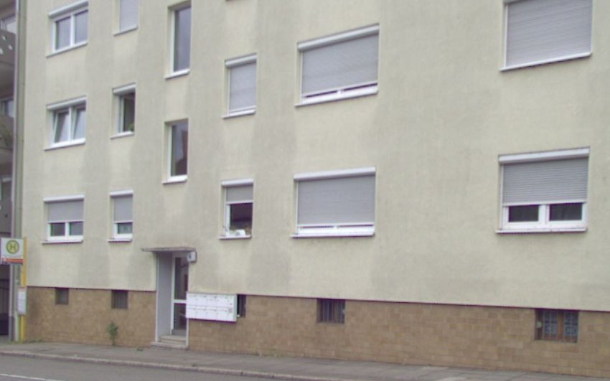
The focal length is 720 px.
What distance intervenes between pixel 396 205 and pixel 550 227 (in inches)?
123

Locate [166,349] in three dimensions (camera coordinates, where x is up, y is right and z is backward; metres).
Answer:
(-4.02, -3.60, -18.28)

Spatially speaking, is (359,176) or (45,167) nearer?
(359,176)

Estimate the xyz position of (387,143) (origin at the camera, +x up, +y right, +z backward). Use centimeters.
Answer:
(91, 170, -1488)

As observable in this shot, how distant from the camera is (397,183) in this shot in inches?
576

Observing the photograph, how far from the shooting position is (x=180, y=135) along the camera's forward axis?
2077 cm

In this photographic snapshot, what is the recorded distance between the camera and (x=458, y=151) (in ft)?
45.6

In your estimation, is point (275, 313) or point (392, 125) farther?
point (275, 313)

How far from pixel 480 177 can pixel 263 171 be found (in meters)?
5.49

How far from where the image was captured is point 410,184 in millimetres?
14442

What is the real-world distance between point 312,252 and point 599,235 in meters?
6.10

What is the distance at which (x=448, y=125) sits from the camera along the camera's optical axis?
14056mm

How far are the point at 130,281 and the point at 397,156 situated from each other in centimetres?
888

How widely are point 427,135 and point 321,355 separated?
16.7 feet

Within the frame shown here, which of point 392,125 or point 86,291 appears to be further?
point 86,291

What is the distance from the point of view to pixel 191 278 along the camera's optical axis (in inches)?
713

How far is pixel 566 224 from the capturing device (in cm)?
1257

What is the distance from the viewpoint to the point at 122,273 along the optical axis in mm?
19939

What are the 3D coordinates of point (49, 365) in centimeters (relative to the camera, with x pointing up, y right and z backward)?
(-400, -602, -1649)

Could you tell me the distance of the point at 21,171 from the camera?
2370 centimetres

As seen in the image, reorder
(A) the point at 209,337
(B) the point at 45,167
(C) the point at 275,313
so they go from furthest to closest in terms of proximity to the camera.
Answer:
(B) the point at 45,167
(A) the point at 209,337
(C) the point at 275,313

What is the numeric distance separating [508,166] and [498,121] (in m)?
0.84

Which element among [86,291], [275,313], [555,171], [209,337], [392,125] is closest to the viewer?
[555,171]
